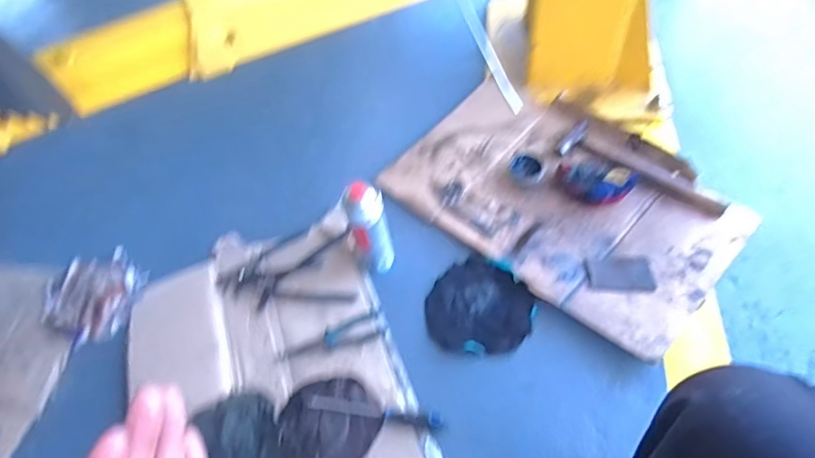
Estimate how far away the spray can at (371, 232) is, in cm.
90.2
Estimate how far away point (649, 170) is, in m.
0.980
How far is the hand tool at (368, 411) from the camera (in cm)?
81.3
